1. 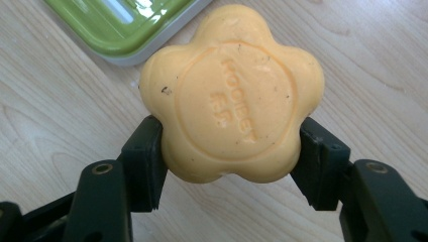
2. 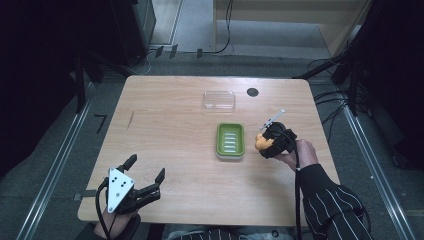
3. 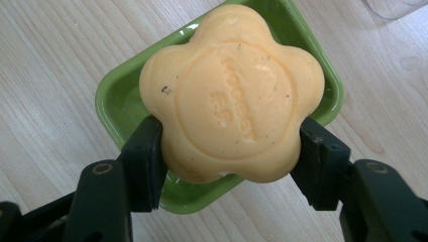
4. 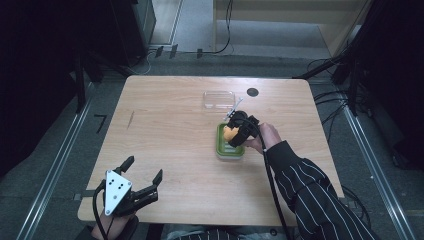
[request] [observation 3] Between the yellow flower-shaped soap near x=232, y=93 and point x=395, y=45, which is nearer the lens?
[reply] the yellow flower-shaped soap near x=232, y=93
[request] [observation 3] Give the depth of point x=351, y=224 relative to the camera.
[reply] 6.4 centimeters
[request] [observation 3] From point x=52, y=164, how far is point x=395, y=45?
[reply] 26.6 centimeters
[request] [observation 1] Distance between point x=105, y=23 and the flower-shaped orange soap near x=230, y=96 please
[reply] 11.7 centimeters
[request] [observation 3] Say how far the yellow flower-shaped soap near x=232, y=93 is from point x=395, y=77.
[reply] 17.0 centimeters
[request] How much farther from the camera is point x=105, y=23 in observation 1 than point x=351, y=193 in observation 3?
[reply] 7.4 centimeters
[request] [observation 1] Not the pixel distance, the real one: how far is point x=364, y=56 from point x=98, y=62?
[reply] 20.0 centimeters
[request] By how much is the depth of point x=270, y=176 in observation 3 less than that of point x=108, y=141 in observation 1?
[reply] 8.2 centimeters
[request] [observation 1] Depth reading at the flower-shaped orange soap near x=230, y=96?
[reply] 6.7 centimeters
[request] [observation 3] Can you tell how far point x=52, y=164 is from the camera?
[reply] 14.9 centimeters
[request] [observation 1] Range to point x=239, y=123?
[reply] 6.8 centimeters
